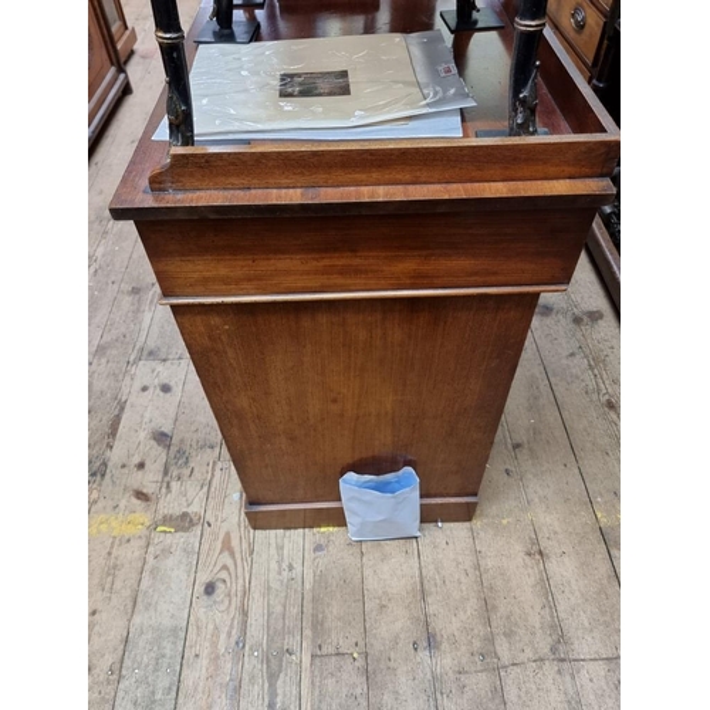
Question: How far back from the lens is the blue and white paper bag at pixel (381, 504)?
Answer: The z-distance from the camera to the blue and white paper bag at pixel (381, 504) is 1.89 m.

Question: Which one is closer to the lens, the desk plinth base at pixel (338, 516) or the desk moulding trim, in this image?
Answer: Of the desk plinth base at pixel (338, 516) and the desk moulding trim, the one in front from the camera's view is the desk moulding trim.

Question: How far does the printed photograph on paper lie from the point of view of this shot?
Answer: The distance from the camera to the printed photograph on paper is 1.52 m.

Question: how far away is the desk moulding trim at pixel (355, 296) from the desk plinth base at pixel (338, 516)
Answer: Straight-line distance, the desk plinth base at pixel (338, 516) to the desk moulding trim at pixel (355, 296): 0.70 m.

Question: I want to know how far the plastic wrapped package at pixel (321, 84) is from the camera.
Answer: The plastic wrapped package at pixel (321, 84) sits 1.52 m from the camera.

